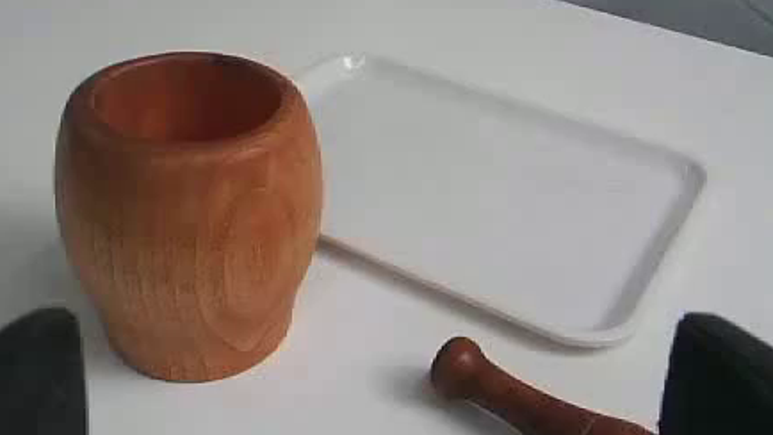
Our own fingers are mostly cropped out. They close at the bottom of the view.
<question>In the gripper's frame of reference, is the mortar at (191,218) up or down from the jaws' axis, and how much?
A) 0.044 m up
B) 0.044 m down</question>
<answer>B</answer>
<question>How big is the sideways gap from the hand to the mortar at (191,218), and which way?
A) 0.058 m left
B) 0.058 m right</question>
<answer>A</answer>
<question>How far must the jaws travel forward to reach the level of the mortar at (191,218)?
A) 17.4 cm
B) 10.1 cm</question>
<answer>A</answer>
